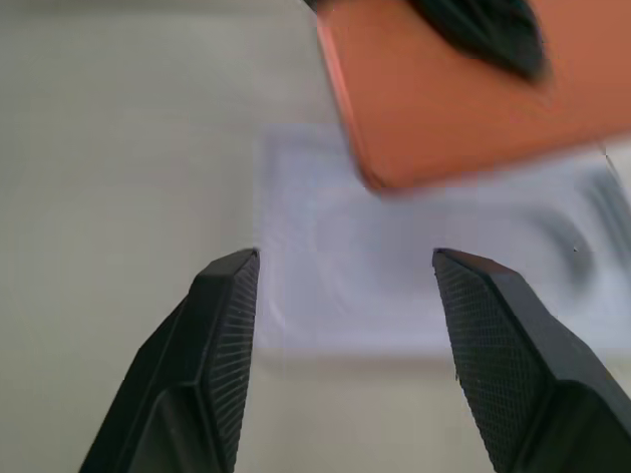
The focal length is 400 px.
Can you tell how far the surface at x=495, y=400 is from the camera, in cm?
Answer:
7.0 cm
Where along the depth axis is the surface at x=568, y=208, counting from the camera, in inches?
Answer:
8.4 in
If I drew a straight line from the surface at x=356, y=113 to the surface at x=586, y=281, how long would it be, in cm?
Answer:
14.6 cm
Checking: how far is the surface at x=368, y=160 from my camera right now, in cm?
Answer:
12.8 cm
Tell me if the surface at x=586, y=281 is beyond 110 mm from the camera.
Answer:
Yes
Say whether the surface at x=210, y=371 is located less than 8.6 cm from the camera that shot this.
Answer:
Yes
